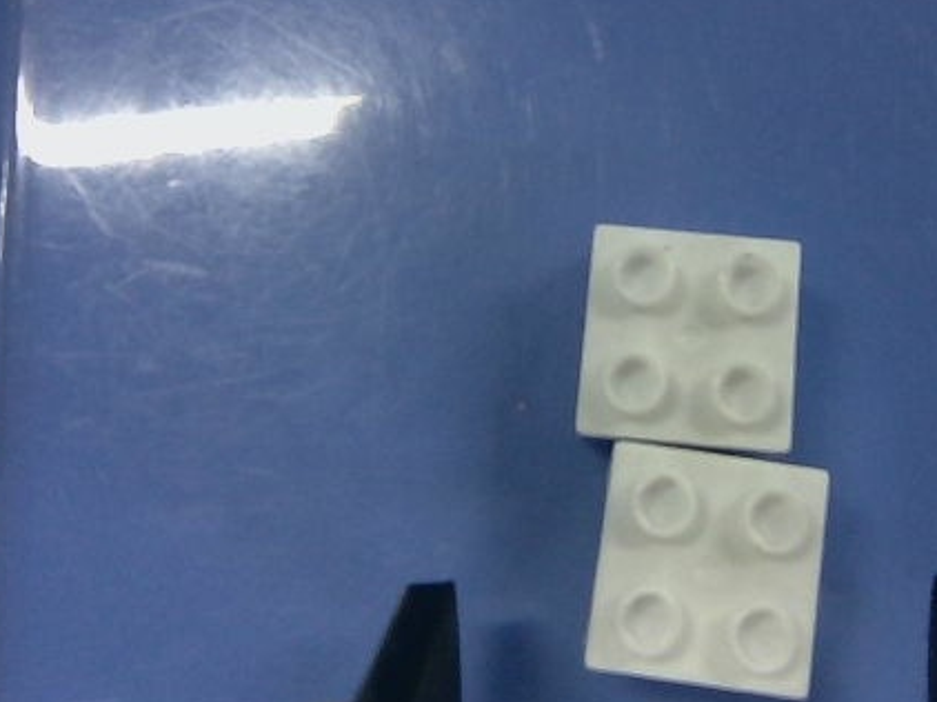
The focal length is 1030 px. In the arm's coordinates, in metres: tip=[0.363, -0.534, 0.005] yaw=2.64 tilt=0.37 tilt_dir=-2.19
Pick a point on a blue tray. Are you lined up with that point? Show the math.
Blue tray: at (300, 385)
Spot straight below the gripper: (691, 625)
Gap right in the image ≈ -0.063 m
Gap up in the image ≈ 0.040 m
Image right, in the arm's axes = (cos(yaw), sin(yaw)) = (cos(2.64), sin(2.64)) = (-0.877, 0.481)
Image up, in the arm's axes = (-sin(yaw), cos(yaw)) = (-0.481, -0.877)
Move = gap right × image right + gap up × image up = -0.063 × (-0.877, 0.481) + 0.040 × (-0.481, -0.877) = (0.036, -0.065) m
Target = tip + move = (0.363, -0.534) + (0.036, -0.065) = (0.399, -0.599) m
Length of the move = √(0.036² + (-0.065)²) = 0.074 m
Lined up (within 0.02 m)? 0.074 ≥ 0.02, so no
